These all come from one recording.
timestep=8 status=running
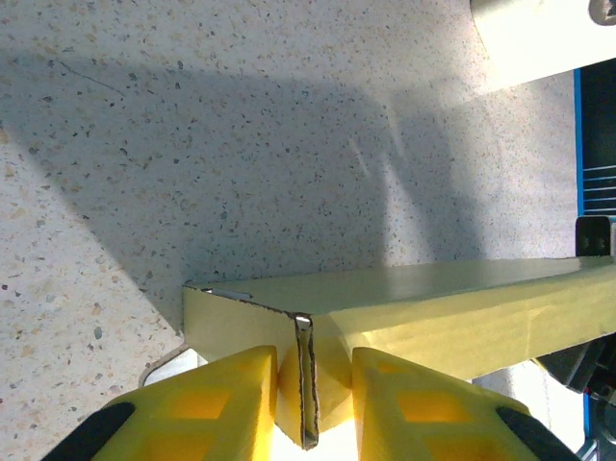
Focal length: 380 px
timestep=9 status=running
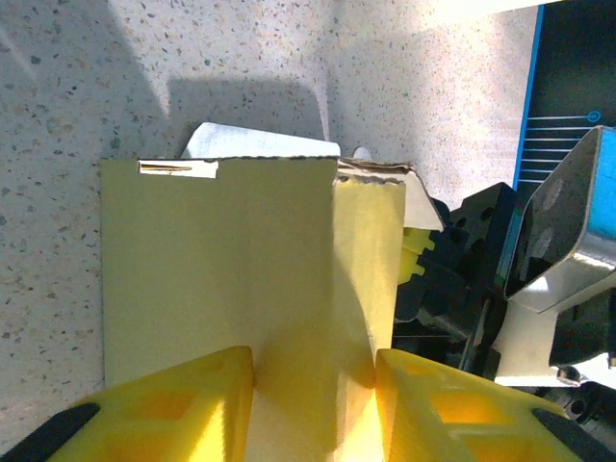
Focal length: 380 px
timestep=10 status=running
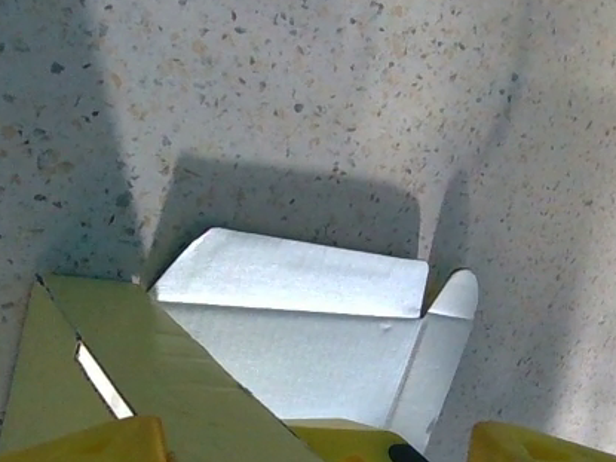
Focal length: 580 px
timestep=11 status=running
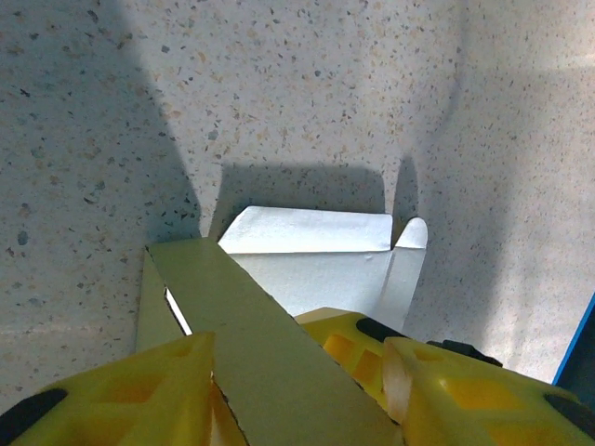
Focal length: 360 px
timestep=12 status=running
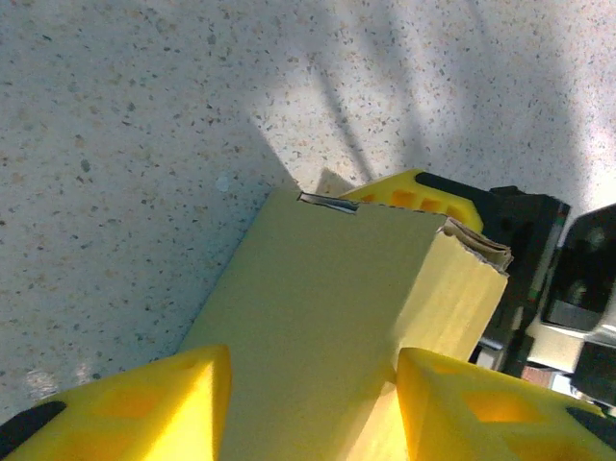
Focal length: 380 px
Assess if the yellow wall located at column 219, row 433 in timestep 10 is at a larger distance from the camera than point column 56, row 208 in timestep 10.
No.
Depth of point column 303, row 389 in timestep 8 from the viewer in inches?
3.4 in.
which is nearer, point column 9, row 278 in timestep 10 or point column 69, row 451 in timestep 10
Point column 69, row 451 in timestep 10.
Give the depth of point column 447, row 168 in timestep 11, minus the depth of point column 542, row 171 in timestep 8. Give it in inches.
-10.3 in.
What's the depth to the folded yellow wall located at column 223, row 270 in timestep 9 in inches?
3.9 in.
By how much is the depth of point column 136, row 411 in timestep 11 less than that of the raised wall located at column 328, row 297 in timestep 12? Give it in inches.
2.5 in.
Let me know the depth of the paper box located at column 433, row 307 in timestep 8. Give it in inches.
4.4 in.
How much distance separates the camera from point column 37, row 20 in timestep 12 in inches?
6.0 in.
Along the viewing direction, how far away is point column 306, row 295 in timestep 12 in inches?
5.2 in.
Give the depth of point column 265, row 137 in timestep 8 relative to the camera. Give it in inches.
9.1 in.
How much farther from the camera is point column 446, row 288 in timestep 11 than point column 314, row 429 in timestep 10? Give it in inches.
6.7 in.
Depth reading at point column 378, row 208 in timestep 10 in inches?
8.8 in.
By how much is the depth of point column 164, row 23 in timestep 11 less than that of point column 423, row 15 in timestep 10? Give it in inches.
2.6 in.
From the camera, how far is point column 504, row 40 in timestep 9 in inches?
19.8 in.
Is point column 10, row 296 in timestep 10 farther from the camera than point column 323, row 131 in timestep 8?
No.
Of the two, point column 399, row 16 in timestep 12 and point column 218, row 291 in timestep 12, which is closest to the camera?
Point column 218, row 291 in timestep 12.
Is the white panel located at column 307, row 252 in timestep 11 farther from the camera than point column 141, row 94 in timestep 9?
Yes.
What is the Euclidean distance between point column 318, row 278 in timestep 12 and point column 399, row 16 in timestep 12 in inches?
7.3 in.
